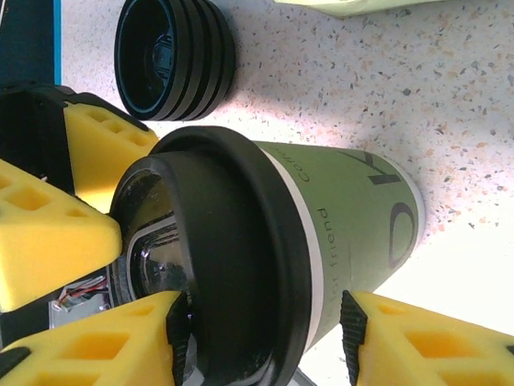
<question>How far is the lid at (230,254) from me, looking through this camera? Roughly is fine.</question>
<answer>3 in</answer>
